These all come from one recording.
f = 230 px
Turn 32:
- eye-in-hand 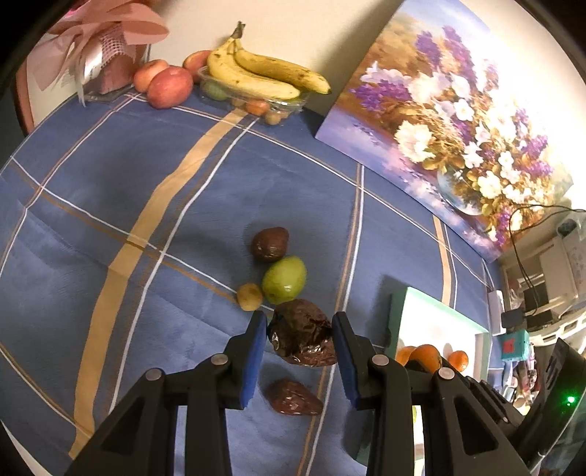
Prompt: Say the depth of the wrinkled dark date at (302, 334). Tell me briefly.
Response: Close to 11.0 cm.

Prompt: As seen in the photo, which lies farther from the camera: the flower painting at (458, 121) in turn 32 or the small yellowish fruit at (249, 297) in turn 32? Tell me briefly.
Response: The flower painting, by depth.

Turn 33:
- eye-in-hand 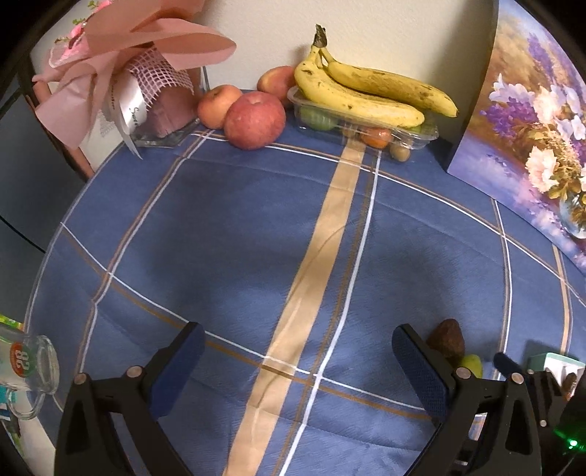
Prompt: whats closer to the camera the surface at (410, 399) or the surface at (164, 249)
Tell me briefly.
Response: Looks like the surface at (410, 399).

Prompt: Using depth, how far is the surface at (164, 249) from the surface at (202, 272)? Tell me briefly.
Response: Approximately 5.3 cm.

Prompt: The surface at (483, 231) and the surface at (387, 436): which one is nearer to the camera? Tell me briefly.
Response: The surface at (387, 436) is nearer the lens.

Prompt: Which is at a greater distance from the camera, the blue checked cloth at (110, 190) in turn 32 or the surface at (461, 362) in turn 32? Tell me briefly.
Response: The surface at (461, 362) in turn 32 is farther.

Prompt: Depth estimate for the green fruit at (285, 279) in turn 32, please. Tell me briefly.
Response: Close to 19.4 cm.

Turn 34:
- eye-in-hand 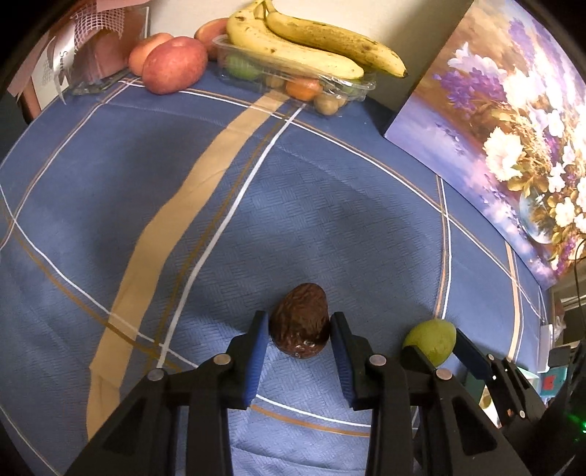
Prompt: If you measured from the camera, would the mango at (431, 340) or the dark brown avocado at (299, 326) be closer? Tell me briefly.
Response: The dark brown avocado is closest.

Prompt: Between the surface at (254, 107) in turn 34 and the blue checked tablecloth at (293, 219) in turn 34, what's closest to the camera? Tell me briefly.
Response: Going with the blue checked tablecloth at (293, 219) in turn 34.

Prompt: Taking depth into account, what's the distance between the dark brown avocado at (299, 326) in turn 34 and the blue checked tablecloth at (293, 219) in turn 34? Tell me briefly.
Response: Around 7.7 cm, point to point.

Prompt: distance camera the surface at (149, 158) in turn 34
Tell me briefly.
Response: Around 14.0 cm.

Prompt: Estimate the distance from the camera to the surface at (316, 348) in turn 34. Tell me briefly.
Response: 11.3 cm.

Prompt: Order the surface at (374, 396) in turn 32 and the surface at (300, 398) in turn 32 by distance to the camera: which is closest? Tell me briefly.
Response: The surface at (374, 396) in turn 32 sits closer.

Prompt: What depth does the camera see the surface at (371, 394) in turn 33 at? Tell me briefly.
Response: Roughly 14.4 cm from the viewpoint.

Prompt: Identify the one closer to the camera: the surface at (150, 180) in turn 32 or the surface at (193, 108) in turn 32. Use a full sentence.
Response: It looks like the surface at (150, 180) in turn 32 is nearer.

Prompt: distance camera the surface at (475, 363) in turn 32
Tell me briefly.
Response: I'd say 30.3 cm.

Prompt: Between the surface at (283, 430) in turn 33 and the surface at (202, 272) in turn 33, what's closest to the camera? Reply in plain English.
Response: The surface at (283, 430) in turn 33, by the look of it.

